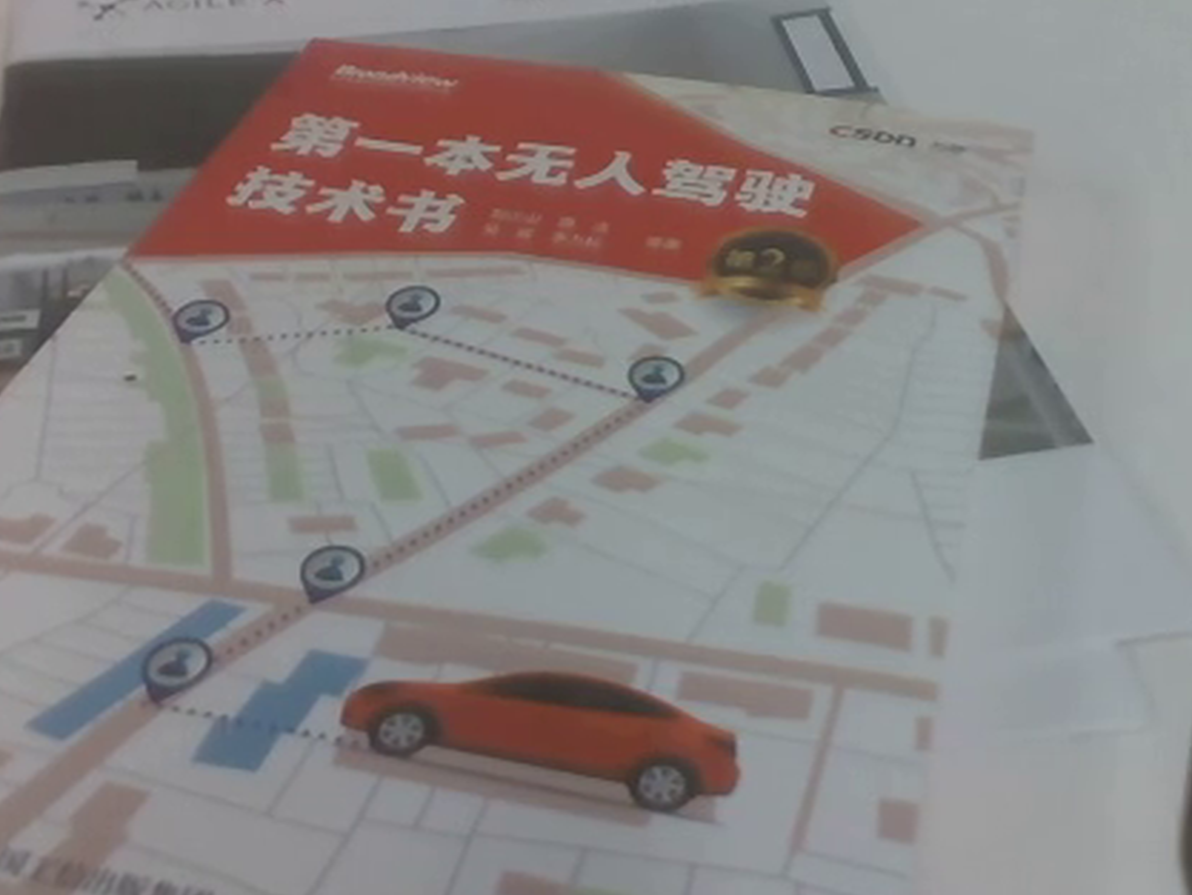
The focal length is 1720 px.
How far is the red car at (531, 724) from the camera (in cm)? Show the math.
True span ≈ 5.9 cm
Endpoints: (361, 689), (739, 768)
Span in pixels = √((739 - 361)² + (768 - 689)²) = 386 px
Distance from the camera = focal length × true span / span in pixels = 1720 × 5.9 / 386 = 26.3 cm
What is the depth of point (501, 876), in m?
0.239
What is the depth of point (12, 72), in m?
0.447
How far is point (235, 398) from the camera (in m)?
0.320
